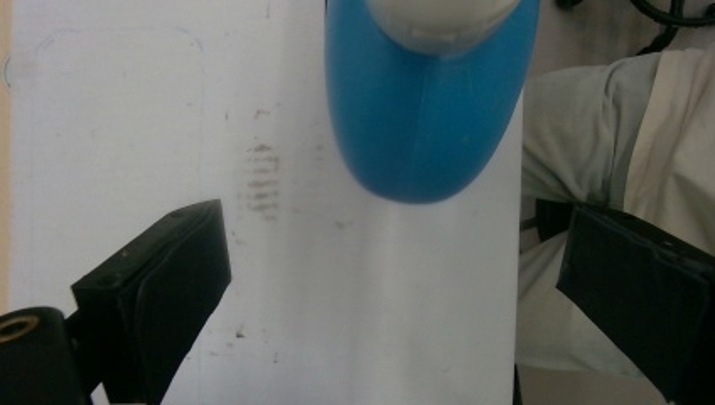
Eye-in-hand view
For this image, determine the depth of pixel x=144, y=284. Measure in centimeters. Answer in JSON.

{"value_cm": 6.3}

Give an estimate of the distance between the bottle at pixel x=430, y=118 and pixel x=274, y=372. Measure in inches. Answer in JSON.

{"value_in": 13.1}

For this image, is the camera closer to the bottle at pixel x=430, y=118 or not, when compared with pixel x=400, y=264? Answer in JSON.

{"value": true}

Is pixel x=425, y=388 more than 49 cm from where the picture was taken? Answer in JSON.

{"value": false}

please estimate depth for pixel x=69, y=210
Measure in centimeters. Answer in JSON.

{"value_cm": 36.5}

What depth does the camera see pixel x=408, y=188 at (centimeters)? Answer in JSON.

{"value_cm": 10.4}

